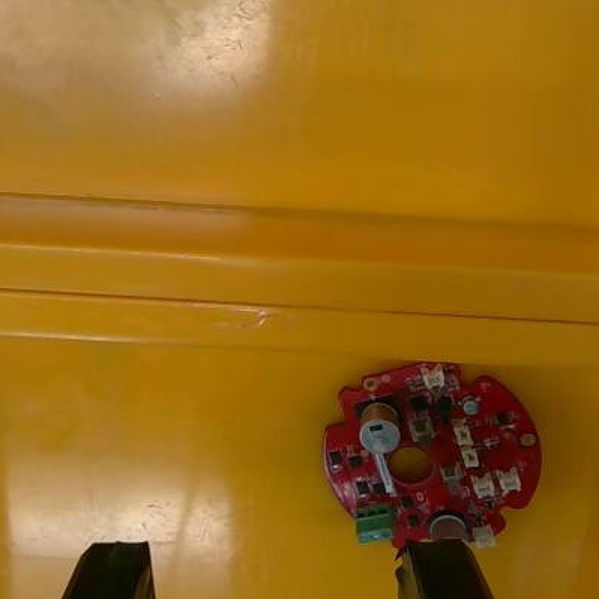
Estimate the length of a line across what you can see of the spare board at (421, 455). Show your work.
Real span ≈ 9.1 cm
Edge pixels: (325, 455), (541, 455)
Span in the image = 541 − 325 = 216 px
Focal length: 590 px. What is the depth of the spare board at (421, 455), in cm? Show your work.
Distance = focal length × real span ÷ span in the image = 590 × 9.1 ÷ 216 = 24.9 cm
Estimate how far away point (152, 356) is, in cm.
25.4
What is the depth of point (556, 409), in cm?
25.6
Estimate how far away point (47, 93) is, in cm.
22.6
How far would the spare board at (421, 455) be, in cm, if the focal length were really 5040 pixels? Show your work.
Distance = focal length × real span ÷ span in the image = 5040 × 9.1 ÷ 216 = 212.3 cm
